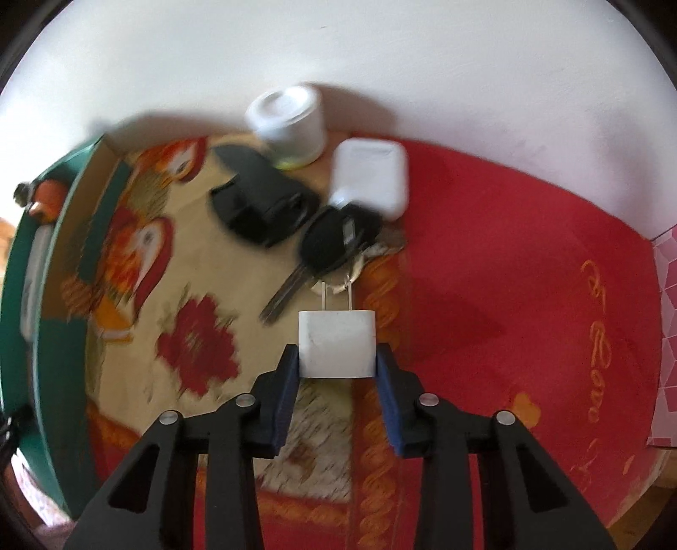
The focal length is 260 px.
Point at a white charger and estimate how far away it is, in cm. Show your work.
Location: (337, 349)
Edges: (298, 330), (375, 330)
Span in the image = 375 - 298 = 77 px
True span ≈ 3.4 cm
Distance from the camera = focal length · true span / span in the image = 260 · 3.4 / 77 = 11.5 cm
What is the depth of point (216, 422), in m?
0.064
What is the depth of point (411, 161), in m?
0.168
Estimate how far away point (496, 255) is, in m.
0.142
